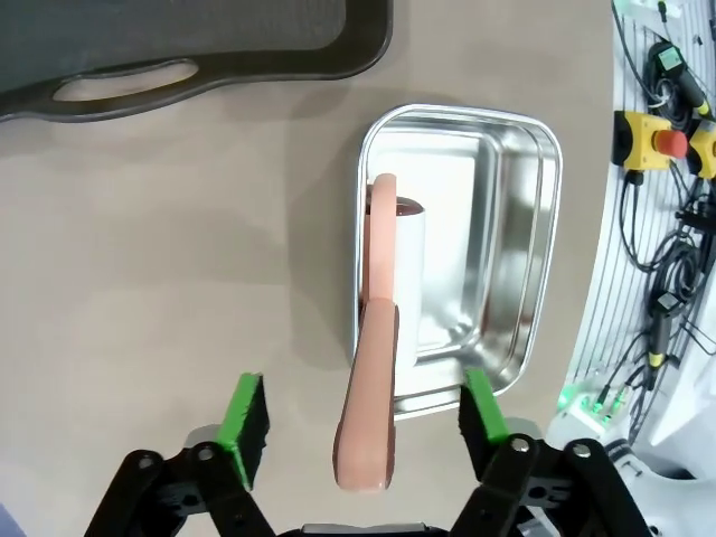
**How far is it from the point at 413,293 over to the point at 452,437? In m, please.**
0.198

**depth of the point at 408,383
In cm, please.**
27.3

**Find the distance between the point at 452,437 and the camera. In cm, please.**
35.2

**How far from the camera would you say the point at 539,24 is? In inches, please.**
9.4

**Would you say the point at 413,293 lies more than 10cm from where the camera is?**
Yes

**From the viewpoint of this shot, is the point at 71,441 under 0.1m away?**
No

